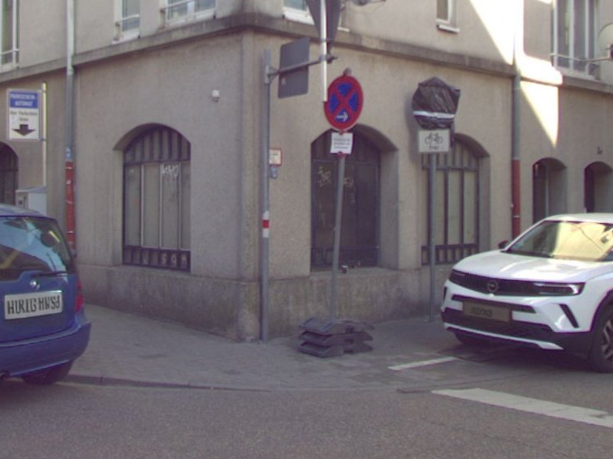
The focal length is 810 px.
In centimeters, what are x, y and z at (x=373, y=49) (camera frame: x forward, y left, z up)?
(1049, -83, 226)

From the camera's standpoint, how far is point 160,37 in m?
9.96

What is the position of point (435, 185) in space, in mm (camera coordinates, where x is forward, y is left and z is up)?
(11997, -1827, 631)

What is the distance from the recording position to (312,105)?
32.1 ft

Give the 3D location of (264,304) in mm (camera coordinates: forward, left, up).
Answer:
(9310, 505, -829)

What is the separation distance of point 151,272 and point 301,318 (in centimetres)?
229

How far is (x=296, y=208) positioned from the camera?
382 inches

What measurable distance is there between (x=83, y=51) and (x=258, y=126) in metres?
3.67

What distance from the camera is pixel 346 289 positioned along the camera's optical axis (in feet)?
33.8

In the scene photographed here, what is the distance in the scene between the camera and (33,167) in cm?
1204

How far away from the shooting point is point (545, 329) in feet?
27.1

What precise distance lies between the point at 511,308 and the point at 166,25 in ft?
17.6

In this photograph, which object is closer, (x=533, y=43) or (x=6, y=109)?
(x=6, y=109)

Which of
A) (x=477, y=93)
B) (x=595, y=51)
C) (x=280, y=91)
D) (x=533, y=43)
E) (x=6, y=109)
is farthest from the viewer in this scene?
(x=595, y=51)

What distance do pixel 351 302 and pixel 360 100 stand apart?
2817mm

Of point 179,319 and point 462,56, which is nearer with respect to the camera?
point 179,319

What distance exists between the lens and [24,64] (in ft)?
40.9

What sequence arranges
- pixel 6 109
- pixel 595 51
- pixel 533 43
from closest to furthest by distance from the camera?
1. pixel 6 109
2. pixel 533 43
3. pixel 595 51

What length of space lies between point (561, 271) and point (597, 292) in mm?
406

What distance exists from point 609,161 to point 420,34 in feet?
18.8

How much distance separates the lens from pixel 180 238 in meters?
10.3

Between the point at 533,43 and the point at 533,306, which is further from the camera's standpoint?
the point at 533,43

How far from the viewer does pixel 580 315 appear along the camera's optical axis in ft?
26.8
